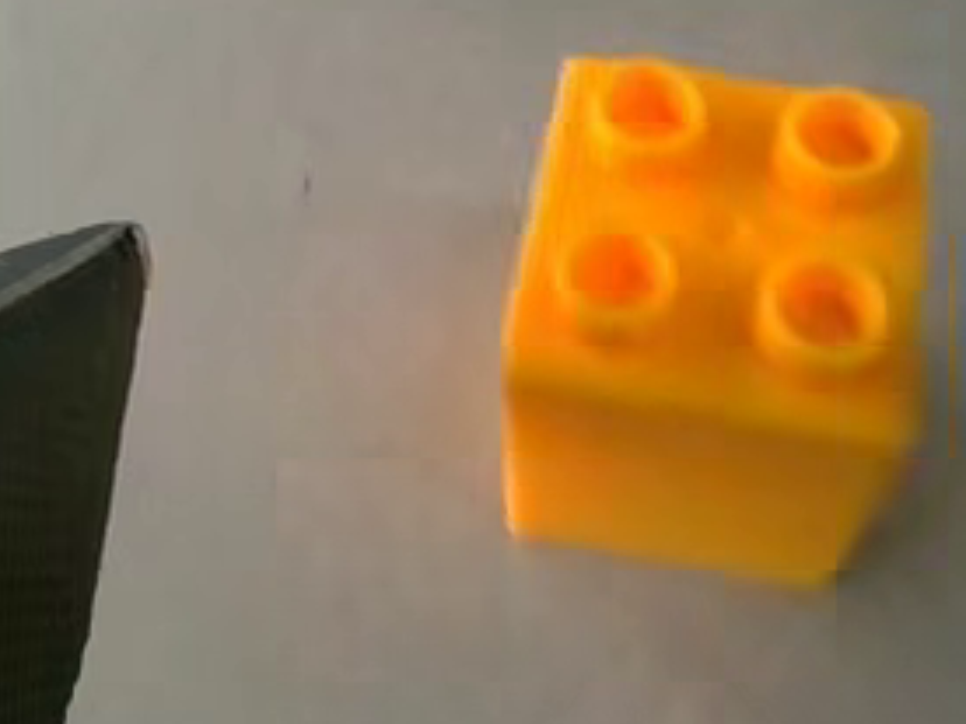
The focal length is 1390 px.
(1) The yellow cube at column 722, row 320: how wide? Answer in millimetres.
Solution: 31 millimetres
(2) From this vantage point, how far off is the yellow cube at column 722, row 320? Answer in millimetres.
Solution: 103 millimetres
